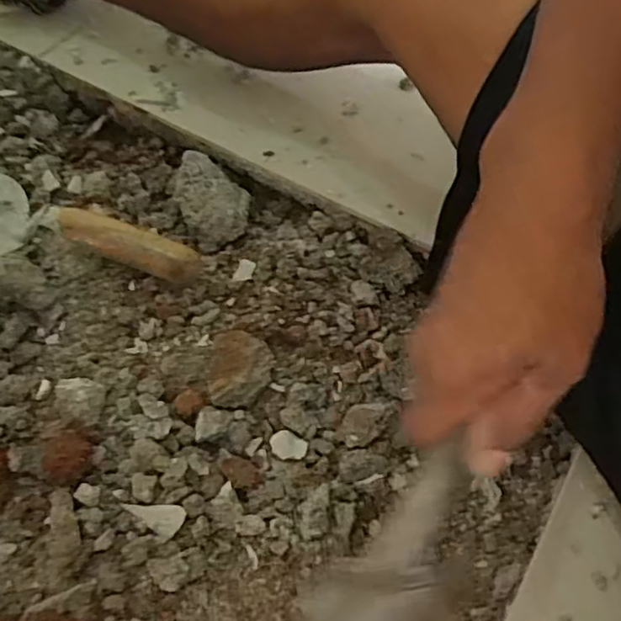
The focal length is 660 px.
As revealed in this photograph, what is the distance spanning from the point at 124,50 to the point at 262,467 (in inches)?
17.57

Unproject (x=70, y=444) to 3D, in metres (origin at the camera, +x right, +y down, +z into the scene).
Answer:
(-0.155, 0.087, 0.428)

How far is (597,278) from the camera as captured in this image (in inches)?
11.23

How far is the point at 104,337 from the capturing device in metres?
0.511

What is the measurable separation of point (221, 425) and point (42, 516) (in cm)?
13.0

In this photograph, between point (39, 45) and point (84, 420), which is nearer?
point (84, 420)

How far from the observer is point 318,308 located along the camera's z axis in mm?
544

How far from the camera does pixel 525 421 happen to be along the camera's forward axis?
0.303 meters

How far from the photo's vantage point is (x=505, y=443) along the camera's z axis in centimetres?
30.9

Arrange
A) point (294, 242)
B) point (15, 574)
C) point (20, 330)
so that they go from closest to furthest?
point (15, 574) → point (20, 330) → point (294, 242)

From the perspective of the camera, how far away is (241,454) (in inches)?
18.74

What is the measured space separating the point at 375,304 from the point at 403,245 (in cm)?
5.4

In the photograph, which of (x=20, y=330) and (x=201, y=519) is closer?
(x=201, y=519)

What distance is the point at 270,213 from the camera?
0.614 metres

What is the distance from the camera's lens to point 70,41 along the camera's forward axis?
67.3 cm

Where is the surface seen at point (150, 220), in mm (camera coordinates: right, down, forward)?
(-139, -78, 574)

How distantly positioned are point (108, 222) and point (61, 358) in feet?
0.366

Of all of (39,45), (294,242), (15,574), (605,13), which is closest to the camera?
(605,13)

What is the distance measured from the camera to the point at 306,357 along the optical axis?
0.509m

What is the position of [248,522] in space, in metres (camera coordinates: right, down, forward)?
(-0.042, 0.143, 0.447)

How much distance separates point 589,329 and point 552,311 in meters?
0.022

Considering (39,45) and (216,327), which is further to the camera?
(39,45)

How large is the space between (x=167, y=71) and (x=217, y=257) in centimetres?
22.0
